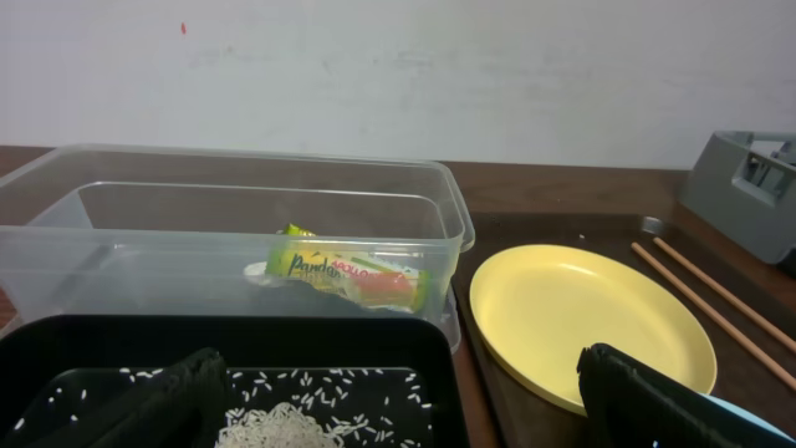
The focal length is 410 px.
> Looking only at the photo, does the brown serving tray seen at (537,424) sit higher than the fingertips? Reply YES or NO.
NO.
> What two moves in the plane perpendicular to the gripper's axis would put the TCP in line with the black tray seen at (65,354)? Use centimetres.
Left by 22 cm and down by 12 cm.
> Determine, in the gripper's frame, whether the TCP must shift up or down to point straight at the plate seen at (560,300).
Down.
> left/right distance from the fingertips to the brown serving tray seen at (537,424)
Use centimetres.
Right by 9 cm.
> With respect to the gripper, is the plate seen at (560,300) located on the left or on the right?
Right.
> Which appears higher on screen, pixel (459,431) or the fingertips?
The fingertips.
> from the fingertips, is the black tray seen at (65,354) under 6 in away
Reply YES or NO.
NO.
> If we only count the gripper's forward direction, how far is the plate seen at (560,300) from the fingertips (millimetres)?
Approx. 223 mm.
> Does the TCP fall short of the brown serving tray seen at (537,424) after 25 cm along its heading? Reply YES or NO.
NO.
